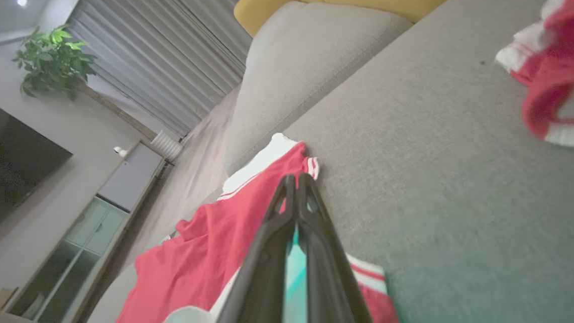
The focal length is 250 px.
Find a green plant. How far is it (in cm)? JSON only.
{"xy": [53, 60], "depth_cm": 239.4}
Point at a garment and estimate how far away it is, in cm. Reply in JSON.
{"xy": [187, 269], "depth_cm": 29.4}
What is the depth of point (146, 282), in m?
0.375
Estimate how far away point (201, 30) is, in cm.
312.6
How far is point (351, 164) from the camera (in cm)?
22.9
